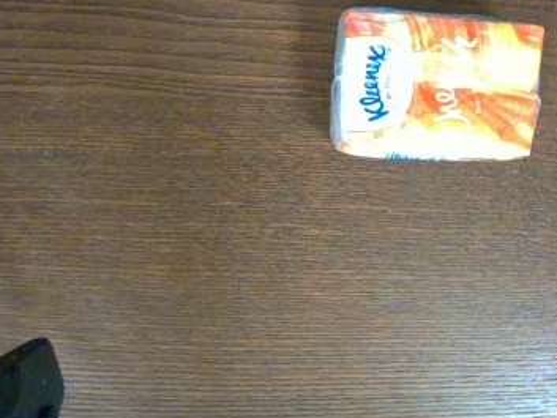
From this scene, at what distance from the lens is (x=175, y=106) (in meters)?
0.210

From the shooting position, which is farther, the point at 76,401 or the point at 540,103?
the point at 76,401

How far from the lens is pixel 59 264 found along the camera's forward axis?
220 mm

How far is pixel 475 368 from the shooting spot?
0.223m

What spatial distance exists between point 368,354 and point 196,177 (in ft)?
0.347

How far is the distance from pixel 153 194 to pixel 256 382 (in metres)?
0.091

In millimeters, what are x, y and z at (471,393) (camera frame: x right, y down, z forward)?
(86, 82, 225)

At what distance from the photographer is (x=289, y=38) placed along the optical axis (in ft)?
0.674

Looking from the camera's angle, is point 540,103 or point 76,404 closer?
point 540,103

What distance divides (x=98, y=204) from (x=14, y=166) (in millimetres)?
37

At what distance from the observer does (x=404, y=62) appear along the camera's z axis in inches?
7.10

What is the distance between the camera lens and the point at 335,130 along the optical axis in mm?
195

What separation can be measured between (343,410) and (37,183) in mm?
161

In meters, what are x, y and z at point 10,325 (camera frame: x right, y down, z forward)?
(-0.111, 0.048, 0.224)

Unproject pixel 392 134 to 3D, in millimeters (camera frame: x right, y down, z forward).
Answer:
(42, -27, 186)

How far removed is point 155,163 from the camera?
214mm

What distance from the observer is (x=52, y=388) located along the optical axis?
0.323ft

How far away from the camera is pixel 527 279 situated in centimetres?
21.7

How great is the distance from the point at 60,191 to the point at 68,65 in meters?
0.051

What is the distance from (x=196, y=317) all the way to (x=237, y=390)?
3.7cm
